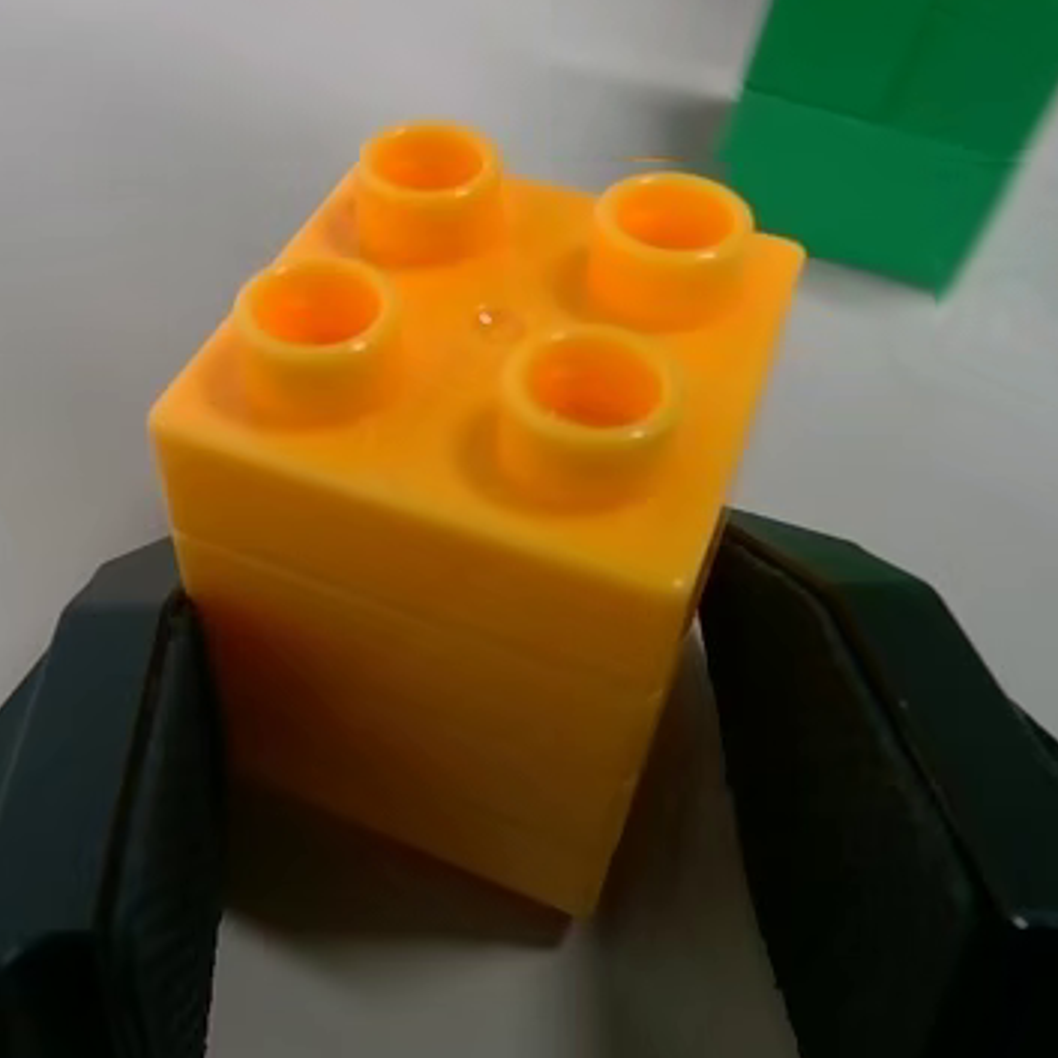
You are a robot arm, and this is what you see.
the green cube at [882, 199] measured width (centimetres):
1.7
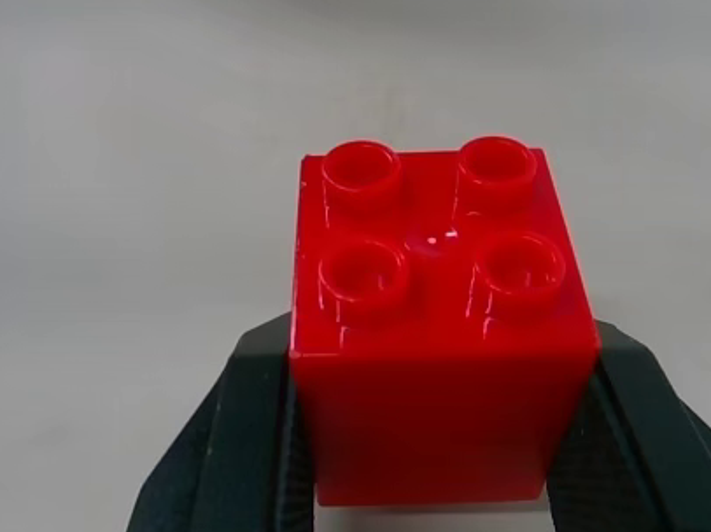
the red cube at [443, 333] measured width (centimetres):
3.1
